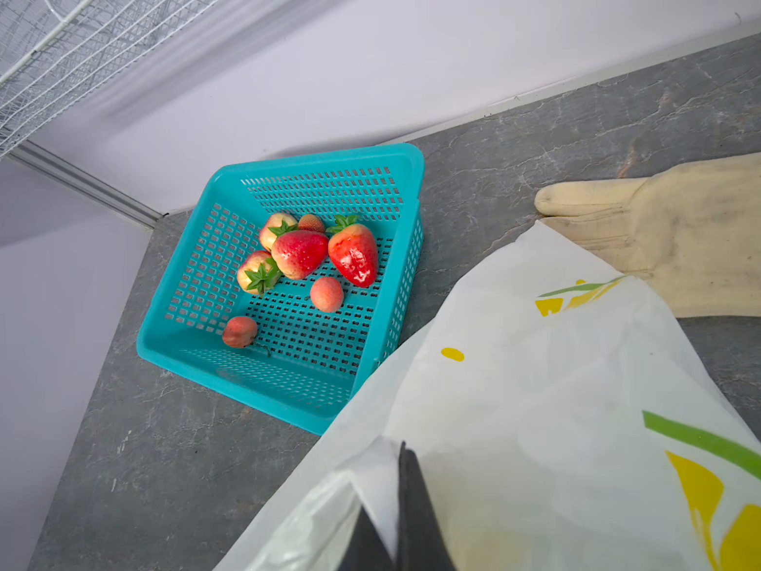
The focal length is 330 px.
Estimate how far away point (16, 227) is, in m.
0.581
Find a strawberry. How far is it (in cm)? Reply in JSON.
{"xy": [352, 245], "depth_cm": 39.2}
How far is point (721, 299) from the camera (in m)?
0.258
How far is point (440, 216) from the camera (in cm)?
40.9
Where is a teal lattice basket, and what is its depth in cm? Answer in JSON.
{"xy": [329, 367], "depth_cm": 40.0}
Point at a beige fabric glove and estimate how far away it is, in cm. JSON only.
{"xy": [737, 233], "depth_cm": 26.7}
